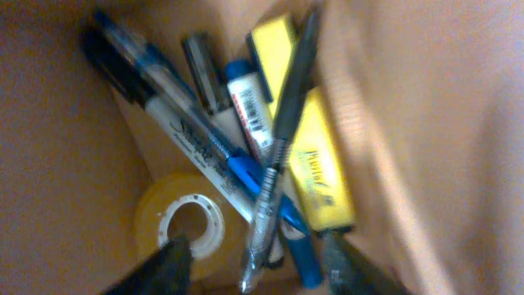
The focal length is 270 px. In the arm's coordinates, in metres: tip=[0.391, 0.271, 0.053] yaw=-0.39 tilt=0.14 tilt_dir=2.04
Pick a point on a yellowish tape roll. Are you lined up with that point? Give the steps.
Yellowish tape roll: pixel (184, 208)
Spot straight below the gripper: (266, 199)
Error right in the picture ~ -0.044 m
Error up in the picture ~ -0.013 m
Picture right, in the arm's axes = (cos(yaw), sin(yaw)) = (cos(-0.39), sin(-0.39)) = (0.925, -0.380)
Picture up, in the arm's axes = (-sin(yaw), cos(yaw)) = (0.380, 0.925)
Move = error right * picture right + error up * picture up = -0.044 * (0.925, -0.380) + (-0.013) * (0.380, 0.925) = (-0.046, 0.005) m
New position = tip + move = (0.391, 0.271) + (-0.046, 0.005) = (0.345, 0.276) m
Length of the move = sqrt((-0.046)**2 + 0.005**2) = 0.046 m
Lined up (within 0.02 m)? 0.046 >= 0.02, so no
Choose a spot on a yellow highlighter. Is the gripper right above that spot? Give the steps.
Yellow highlighter: pixel (315, 164)
Spot straight below the gripper: (266, 199)
Error right in the picture ~ 0.023 m
Error up in the picture ~ 0.012 m
Picture right, in the arm's axes = (cos(yaw), sin(yaw)) = (cos(-0.39), sin(-0.39)) = (0.925, -0.380)
Picture up, in the arm's axes = (-sin(yaw), cos(yaw)) = (0.380, 0.925)
Move = error right * picture right + error up * picture up = 0.023 * (0.925, -0.380) + 0.012 * (0.380, 0.925) = (0.026, 0.002) m
New position = tip + move = (0.391, 0.271) + (0.026, 0.002) = (0.417, 0.273) m
Length of the move = sqrt(0.026**2 + 0.002**2) = 0.026 m
Lined up (within 0.02 m)? 0.026 >= 0.02, so no
